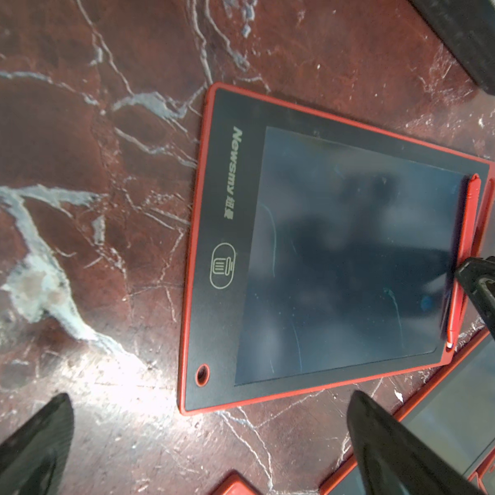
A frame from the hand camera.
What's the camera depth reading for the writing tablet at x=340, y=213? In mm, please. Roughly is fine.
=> 150 millimetres
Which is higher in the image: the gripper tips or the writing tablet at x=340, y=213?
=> The writing tablet at x=340, y=213
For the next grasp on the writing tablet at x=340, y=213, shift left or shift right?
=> Right
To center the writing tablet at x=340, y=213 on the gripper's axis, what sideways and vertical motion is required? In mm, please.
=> Right: 71 millimetres, then up: 35 millimetres
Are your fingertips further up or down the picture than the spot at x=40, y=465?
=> Up
